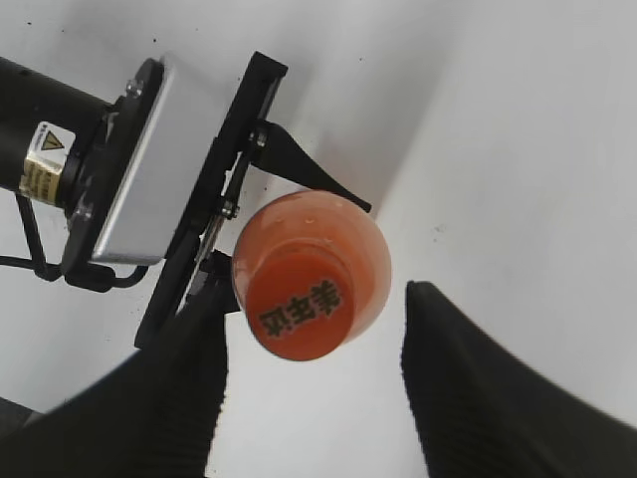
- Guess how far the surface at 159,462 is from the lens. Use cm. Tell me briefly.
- It's about 7.4 centimetres away.
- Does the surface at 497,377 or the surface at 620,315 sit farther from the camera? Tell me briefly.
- The surface at 620,315 is the farther one.
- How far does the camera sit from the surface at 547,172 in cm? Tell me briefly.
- Approximately 35.3 centimetres.
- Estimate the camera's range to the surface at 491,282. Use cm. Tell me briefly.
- I'd say 36.2 centimetres.
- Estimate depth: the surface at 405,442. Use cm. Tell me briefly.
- I'd say 37.5 centimetres.
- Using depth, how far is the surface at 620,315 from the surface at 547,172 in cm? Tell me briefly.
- Best guess: 11.6 centimetres.
